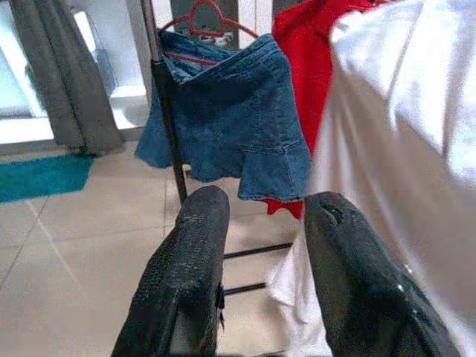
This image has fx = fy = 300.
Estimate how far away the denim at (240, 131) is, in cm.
60.6
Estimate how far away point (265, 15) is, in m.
1.027
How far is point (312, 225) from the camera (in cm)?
8.9
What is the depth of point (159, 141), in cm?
71.4
